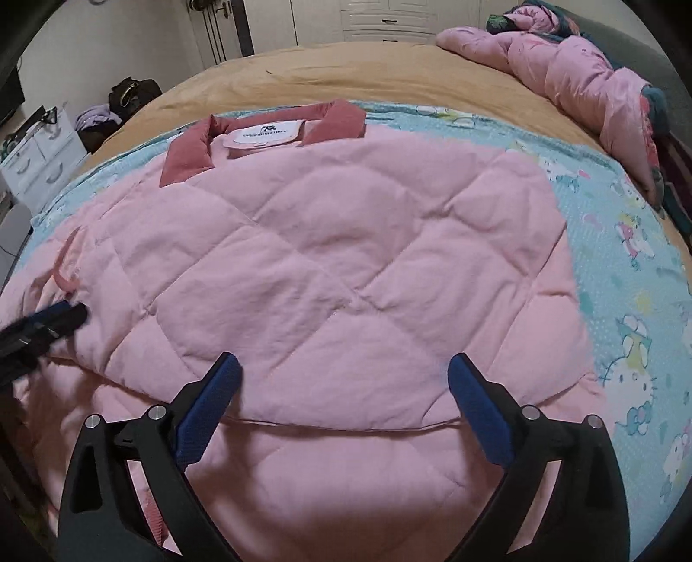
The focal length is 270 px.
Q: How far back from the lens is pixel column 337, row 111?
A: ~9.9 inches
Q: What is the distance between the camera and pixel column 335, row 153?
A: ~6.2 inches
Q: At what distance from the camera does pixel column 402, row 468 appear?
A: ~3.6 inches
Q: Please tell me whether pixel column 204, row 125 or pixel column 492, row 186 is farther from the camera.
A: Pixel column 204, row 125
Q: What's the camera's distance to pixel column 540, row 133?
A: ~12.3 inches
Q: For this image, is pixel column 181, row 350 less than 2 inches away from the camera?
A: No
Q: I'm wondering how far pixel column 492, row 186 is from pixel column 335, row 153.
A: ~4.1 inches
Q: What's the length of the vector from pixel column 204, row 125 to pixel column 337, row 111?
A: ~6.5 inches
